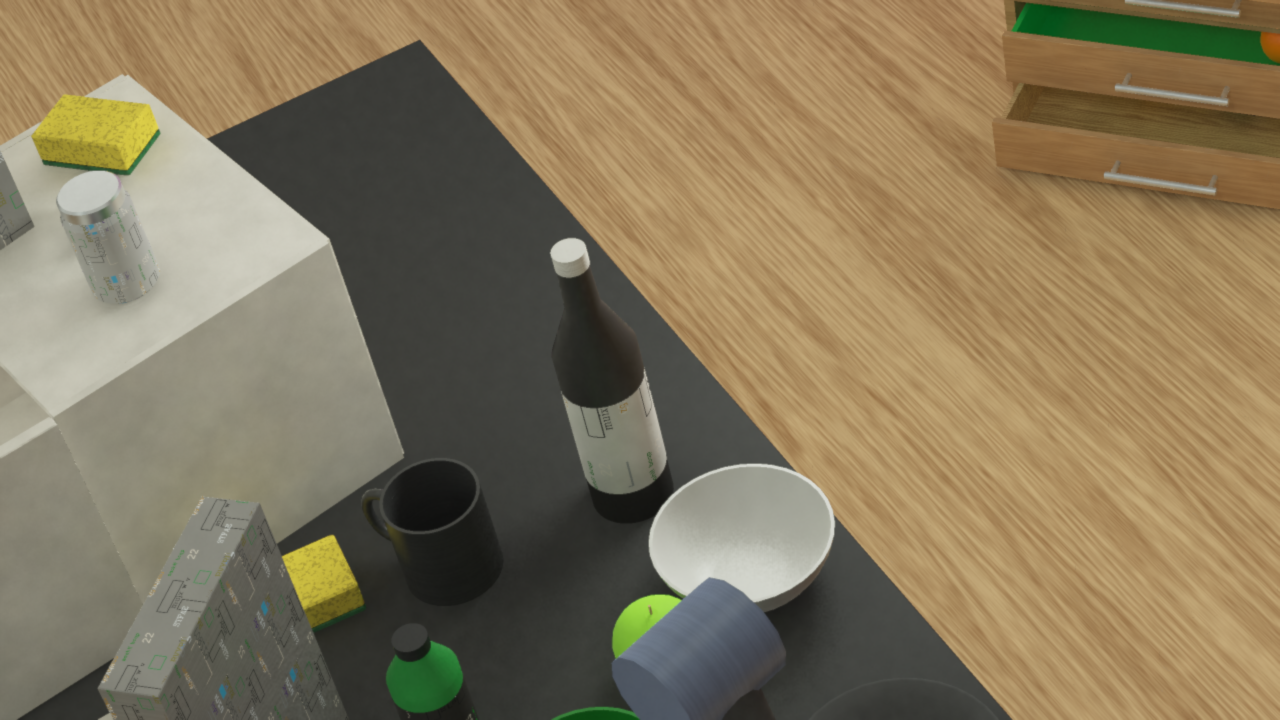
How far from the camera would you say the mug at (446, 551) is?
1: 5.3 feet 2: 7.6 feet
2
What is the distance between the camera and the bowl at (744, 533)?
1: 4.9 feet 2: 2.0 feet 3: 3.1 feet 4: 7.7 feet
4
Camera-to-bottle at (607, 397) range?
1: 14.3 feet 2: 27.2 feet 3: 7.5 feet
3
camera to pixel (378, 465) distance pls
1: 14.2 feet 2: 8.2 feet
2
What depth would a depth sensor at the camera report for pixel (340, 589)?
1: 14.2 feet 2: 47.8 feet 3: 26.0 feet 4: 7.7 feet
4
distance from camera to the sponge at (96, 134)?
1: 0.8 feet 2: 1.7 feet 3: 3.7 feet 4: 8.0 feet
4
